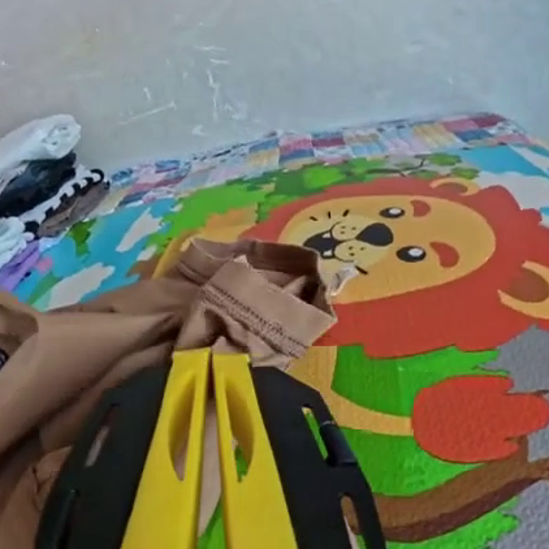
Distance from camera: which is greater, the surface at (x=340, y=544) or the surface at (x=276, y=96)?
the surface at (x=276, y=96)

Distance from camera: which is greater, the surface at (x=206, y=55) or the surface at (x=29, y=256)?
the surface at (x=206, y=55)

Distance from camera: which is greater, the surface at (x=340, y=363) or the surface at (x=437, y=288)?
the surface at (x=437, y=288)

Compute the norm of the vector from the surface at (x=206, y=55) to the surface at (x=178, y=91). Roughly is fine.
approx. 13 cm

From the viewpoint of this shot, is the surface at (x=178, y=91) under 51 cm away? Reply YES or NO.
NO

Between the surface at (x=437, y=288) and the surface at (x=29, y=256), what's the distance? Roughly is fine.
approx. 76 cm

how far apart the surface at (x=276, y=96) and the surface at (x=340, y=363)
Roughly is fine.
approx. 88 cm

